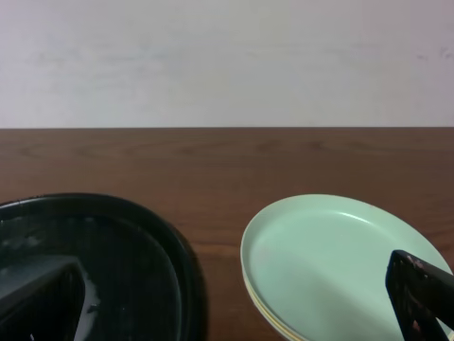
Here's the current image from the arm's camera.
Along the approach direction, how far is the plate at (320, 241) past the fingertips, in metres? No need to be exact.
0.20 metres ahead.
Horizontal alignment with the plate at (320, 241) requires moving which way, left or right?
Should be right.
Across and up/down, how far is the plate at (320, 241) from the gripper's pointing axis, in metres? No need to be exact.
You'd move 0.10 metres to the right and 0.14 metres down.
